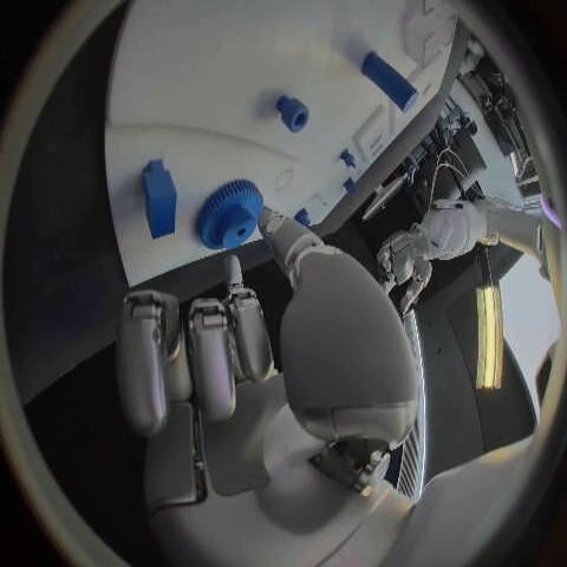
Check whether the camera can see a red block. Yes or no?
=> No
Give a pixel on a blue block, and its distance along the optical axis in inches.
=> x=160, y=196, 2 inches
